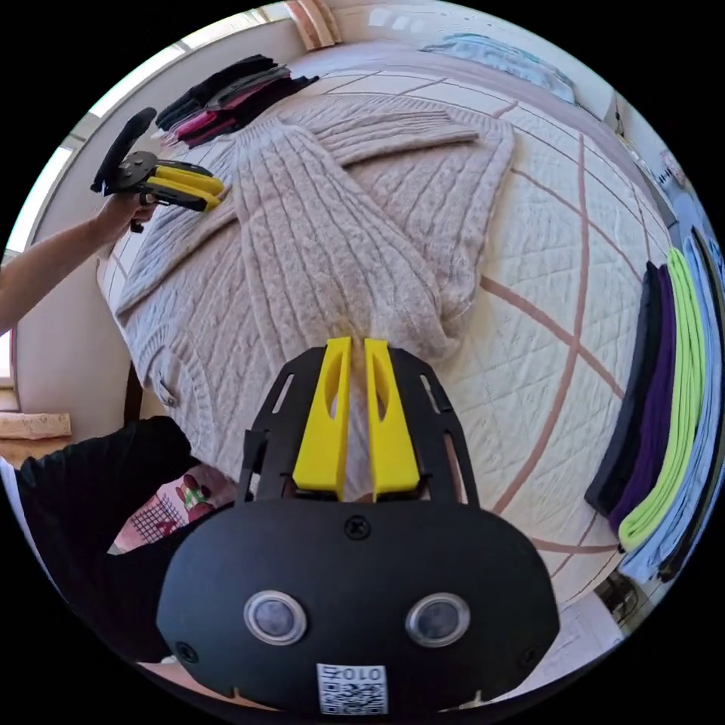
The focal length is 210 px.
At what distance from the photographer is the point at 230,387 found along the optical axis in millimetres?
179

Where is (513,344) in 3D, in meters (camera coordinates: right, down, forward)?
(0.125, -0.022, 0.147)

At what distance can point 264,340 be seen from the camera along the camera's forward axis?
0.564 ft

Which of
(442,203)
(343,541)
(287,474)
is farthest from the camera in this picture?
(442,203)

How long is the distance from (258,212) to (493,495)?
1.171 ft

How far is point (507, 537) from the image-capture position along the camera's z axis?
0.039 m

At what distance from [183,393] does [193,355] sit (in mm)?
51

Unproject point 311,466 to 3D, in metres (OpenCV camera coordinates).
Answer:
(-0.017, 0.031, 0.065)

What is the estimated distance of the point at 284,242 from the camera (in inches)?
6.63

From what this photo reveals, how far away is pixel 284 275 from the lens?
0.169m

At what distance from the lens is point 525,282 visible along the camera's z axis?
145 mm

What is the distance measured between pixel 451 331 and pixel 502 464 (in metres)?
0.119

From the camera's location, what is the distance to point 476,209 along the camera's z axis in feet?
0.463

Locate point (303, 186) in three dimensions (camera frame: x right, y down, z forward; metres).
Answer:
(-0.060, -0.191, 0.164)

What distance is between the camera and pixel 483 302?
5.97 inches

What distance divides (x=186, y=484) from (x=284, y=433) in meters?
0.723

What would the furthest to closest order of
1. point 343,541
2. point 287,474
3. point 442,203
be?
point 442,203 > point 287,474 > point 343,541

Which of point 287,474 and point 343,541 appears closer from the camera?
point 343,541

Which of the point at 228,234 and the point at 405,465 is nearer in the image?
the point at 405,465

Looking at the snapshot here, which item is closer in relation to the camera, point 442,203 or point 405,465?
point 405,465

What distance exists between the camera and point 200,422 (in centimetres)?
19.0

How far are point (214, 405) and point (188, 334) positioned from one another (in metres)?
0.086

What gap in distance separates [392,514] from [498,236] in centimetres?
22.6
